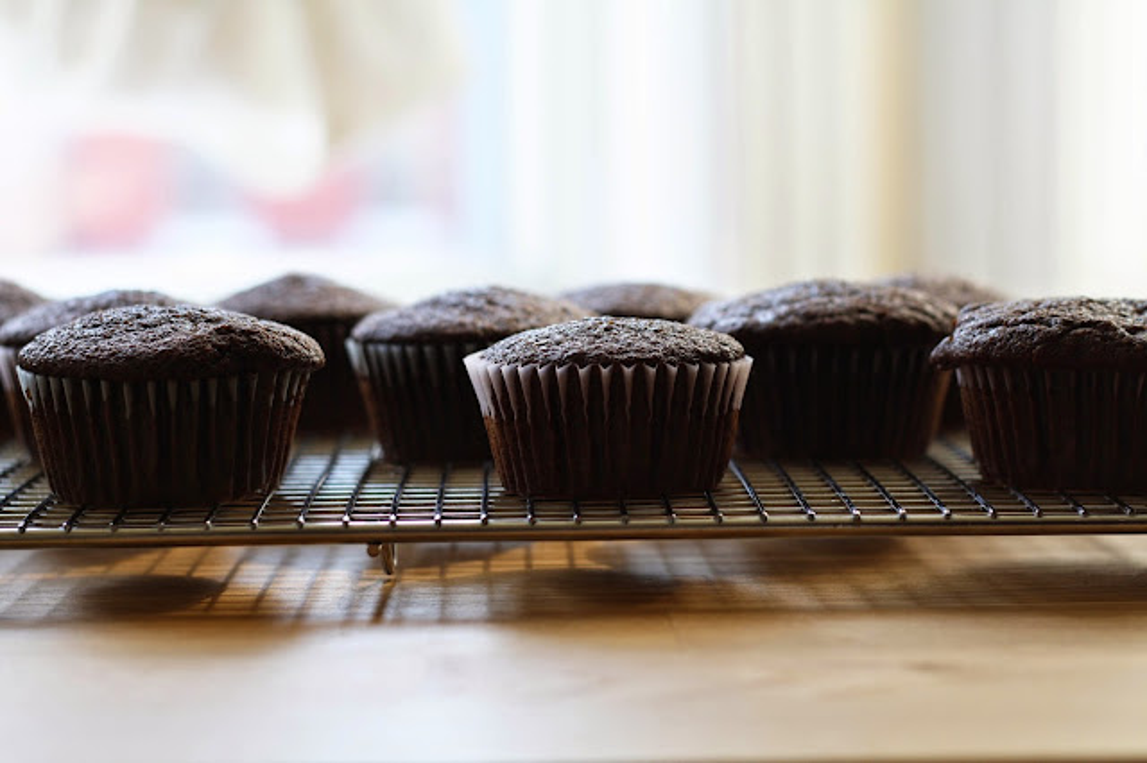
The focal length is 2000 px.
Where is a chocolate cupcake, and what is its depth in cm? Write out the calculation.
Location: (163, 403)
Endpoints: (31, 414), (300, 396)
Size in the image = sqrt((300 - 31)**2 + (414 - 396)**2) = 270 px
Physical size ~ 6.4 cm
Distance = focal length * physical size / size in the image = 2000 * 6.4 / 270 = 47.4 cm
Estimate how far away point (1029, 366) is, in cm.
48.4
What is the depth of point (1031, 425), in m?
0.490
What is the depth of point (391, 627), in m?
0.445
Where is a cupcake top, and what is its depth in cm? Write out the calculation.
Location: (167, 344)
Endpoints: (20, 351), (318, 344)
Size in the image = sqrt((318 - 20)**2 + (351 - 344)**2) = 298 px
Physical size ~ 7.1 cm
Distance = focal length * physical size / size in the image = 2000 * 7.1 / 298 = 47.7 cm
